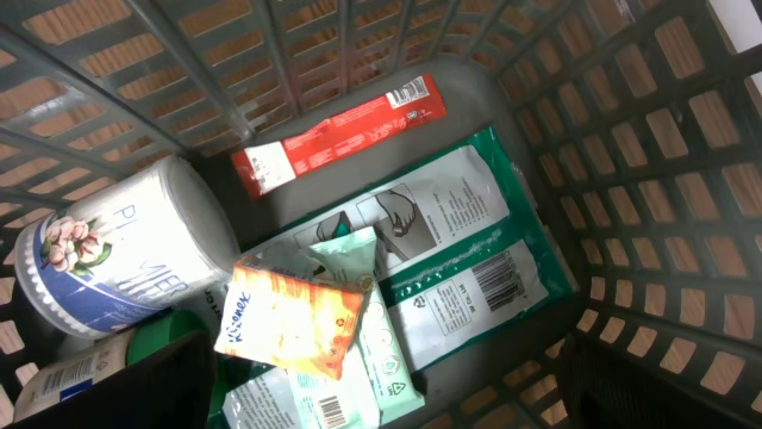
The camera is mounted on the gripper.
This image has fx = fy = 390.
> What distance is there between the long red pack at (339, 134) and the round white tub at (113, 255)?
154 millimeters.
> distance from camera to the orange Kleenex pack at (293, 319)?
213 millimeters.
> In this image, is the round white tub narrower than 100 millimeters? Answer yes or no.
Yes.
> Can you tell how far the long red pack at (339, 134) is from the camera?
275 millimeters.
